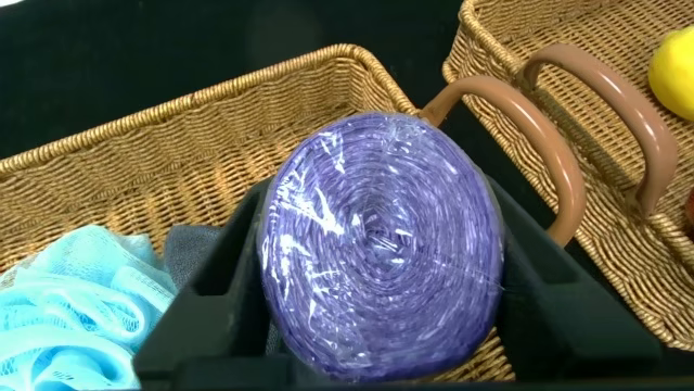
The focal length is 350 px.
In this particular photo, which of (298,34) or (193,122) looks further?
(298,34)

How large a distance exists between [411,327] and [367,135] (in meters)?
0.046

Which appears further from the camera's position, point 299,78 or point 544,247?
point 299,78

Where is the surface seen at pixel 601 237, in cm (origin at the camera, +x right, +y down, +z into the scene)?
(18.6, 3.1, 24.7)

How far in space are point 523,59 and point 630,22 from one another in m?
0.138

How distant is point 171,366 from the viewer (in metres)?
0.062

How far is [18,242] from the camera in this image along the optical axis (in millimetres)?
262

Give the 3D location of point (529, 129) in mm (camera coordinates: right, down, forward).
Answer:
(90, -30, 164)

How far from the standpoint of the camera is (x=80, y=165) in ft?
0.805

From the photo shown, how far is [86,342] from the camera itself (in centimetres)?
13.2

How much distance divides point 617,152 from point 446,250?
31.5cm

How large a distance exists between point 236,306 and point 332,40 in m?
0.344

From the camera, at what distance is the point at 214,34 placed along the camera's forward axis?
37.0 cm

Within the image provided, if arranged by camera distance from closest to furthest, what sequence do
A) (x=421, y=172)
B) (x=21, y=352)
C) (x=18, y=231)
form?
(x=421, y=172) → (x=21, y=352) → (x=18, y=231)

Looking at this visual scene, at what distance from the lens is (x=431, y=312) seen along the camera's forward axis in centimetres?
7.7

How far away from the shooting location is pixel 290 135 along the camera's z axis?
308mm

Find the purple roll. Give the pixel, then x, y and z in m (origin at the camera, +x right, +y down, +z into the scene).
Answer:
[382,244], at (0.010, 0.012, 0.080)

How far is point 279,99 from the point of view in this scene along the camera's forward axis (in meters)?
0.280
